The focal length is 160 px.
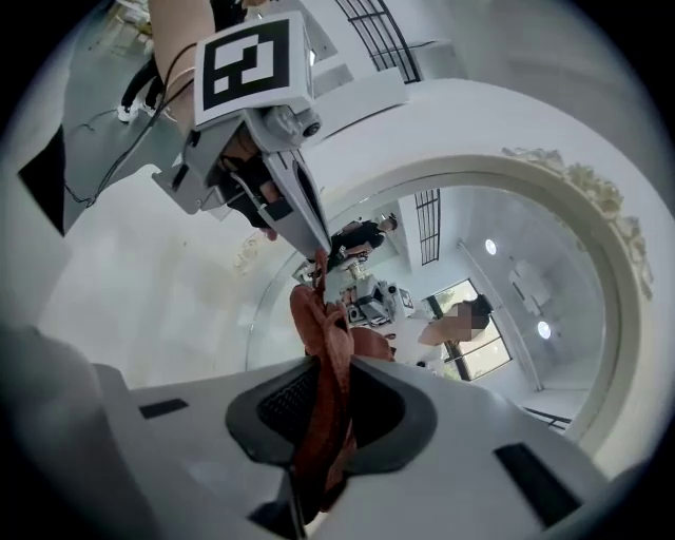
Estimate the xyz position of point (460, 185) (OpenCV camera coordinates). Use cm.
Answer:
(22.7, -16.7, 22.9)

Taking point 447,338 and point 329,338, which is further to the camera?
point 447,338

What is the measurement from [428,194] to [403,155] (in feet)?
16.25

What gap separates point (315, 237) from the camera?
0.437 ft

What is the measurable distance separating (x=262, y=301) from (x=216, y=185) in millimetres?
242

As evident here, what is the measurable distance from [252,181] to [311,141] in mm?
1085

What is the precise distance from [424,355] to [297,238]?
2.402 ft

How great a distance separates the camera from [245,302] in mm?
275

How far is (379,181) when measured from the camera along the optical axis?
0.26 metres

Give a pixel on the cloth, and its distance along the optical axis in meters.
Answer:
(324, 365), 0.096 meters

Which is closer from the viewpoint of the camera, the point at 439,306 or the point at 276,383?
the point at 276,383

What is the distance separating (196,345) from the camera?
0.23 meters

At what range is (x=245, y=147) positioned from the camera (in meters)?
0.08

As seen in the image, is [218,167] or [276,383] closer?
[276,383]

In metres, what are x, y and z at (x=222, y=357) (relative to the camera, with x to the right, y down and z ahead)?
(-0.207, 0.147, 0.228)

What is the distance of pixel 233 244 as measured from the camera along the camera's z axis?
433 mm

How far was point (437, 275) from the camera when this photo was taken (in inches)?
232.18

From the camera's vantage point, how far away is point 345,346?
103 mm
